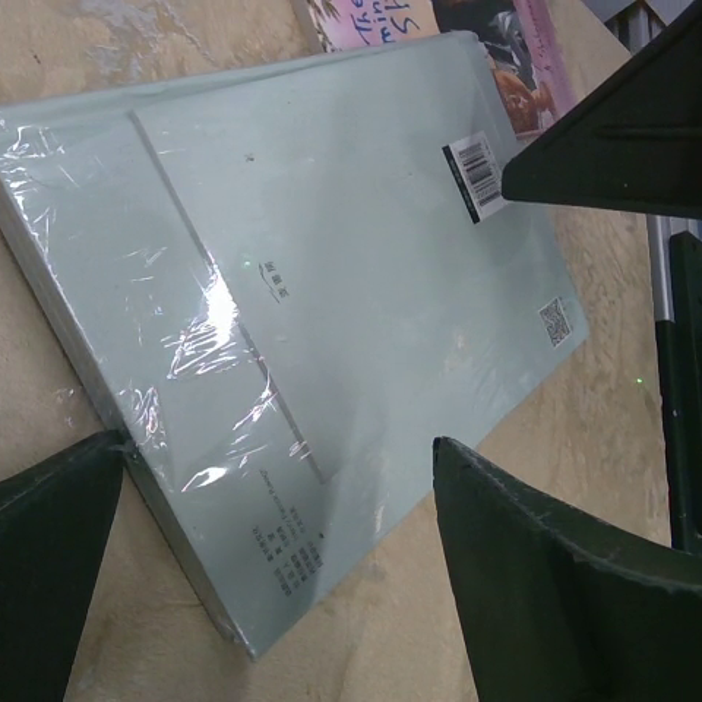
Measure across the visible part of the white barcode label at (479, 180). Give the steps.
Real size ≈ 3.2 cm
Endpoints: (463, 140), (493, 213)
Size in pixels = √((493 − 463)² + (213 − 140)²) = 79 px
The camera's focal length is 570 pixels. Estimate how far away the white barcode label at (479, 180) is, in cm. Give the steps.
Depth = focal length × real size / size in pixels = 570 × 3.2 / 79 = 23.1 cm
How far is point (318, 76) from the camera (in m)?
0.188
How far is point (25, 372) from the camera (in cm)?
14.4
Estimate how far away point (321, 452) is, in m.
0.167
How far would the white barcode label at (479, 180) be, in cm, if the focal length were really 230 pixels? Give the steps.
Depth = focal length × real size / size in pixels = 230 × 3.2 / 79 = 9.3 cm
